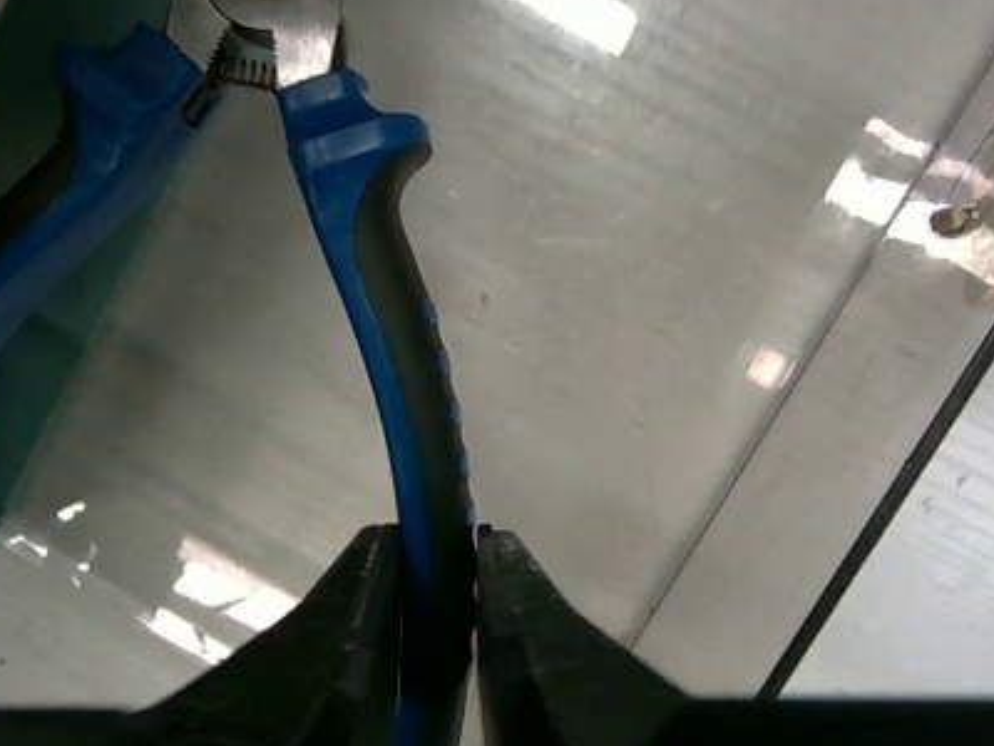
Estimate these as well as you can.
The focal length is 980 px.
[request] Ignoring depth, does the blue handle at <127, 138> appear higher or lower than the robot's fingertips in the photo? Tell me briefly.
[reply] In the photo, the blue handle at <127, 138> appears higher than the robot's fingertips.
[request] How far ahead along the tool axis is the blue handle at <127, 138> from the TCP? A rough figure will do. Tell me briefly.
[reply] About 1 inch along the axis.
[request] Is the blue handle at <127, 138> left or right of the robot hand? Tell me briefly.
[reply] From what I can see, left.
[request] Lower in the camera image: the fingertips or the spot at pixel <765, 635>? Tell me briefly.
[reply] In the camera image, the spot at pixel <765, 635> appears lower than the fingertips.
